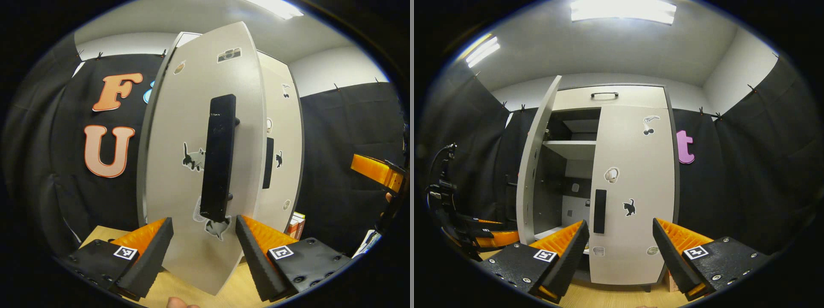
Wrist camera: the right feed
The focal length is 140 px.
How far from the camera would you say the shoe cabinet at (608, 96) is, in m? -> 0.615 meters.
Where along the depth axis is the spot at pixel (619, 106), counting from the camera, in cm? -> 49.7 centimeters.
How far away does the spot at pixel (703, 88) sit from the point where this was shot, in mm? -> 1905 millimeters.
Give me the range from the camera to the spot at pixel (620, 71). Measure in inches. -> 78.6 inches.
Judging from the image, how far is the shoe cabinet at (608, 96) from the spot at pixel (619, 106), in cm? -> 17.3 centimeters.
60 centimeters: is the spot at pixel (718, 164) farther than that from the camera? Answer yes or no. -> Yes.
